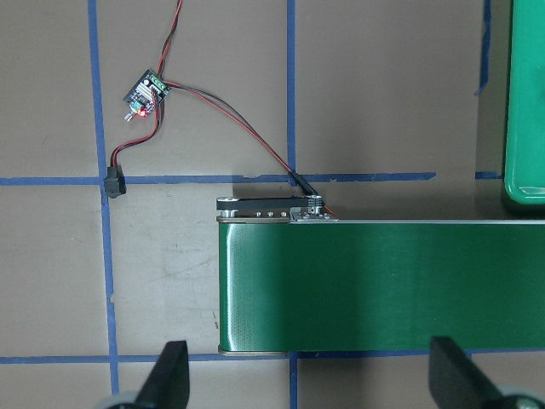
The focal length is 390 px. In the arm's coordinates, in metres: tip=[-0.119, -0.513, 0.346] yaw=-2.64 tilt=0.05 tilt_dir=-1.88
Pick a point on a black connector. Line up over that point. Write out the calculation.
Black connector: at (114, 181)
Going straight down, the gripper lands at: (279, 238)
Gap right in the picture ~ -0.198 m
Gap up in the picture ~ 0.067 m
Picture right, in the arm's axes = (cos(yaw), sin(yaw)) = (cos(-2.64), sin(-2.64)) = (-0.877, -0.481)
Picture up, in the arm's axes = (-sin(yaw), cos(yaw)) = (0.481, -0.877)
Move = gap right * picture right + gap up * picture up = -0.198 * (-0.877, -0.481) + 0.067 * (0.481, -0.877) = (0.206, 0.036) m
Target = tip + move = (-0.119, -0.513) + (0.206, 0.036) = (0.087, -0.477) m
Distance to move = sqrt(0.206**2 + 0.036**2) = 0.209 m
Lined up before moving (within 0.02 m)? 0.209 >= 0.02, so no
